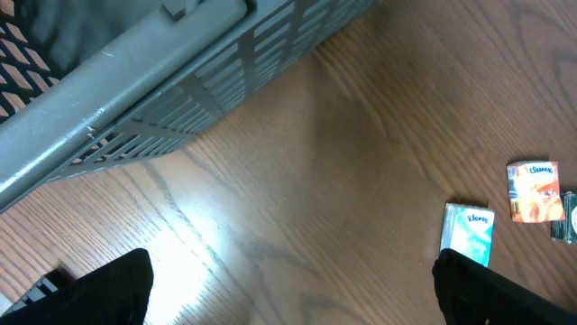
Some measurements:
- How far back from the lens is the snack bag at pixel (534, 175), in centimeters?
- Maybe 35 centimeters.
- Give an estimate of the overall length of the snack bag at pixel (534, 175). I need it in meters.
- My estimate is 0.07 meters.
